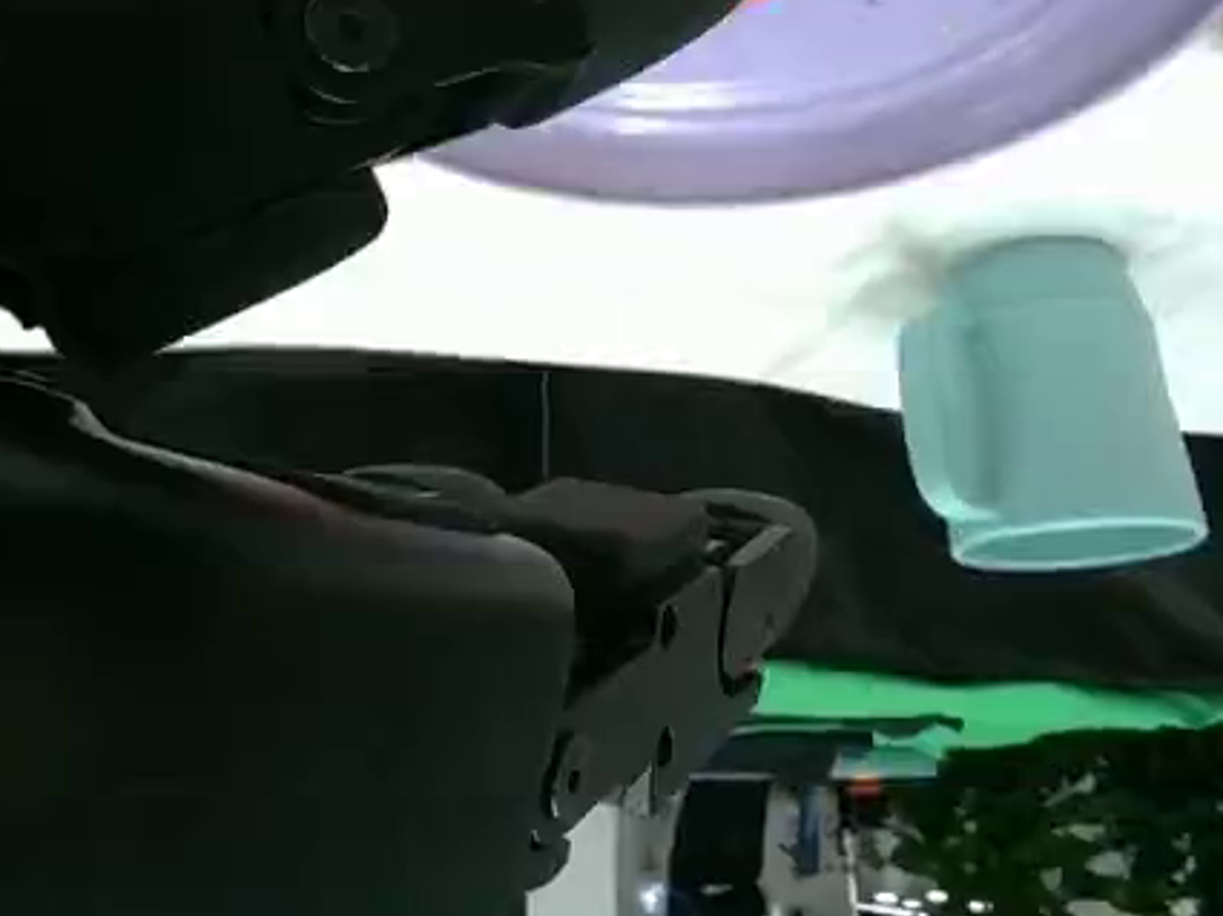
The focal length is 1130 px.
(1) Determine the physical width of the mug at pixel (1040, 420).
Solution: roughly 0.086 m
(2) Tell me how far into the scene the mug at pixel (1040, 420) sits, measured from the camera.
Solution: Roughly 0.344 m from the viewpoint.
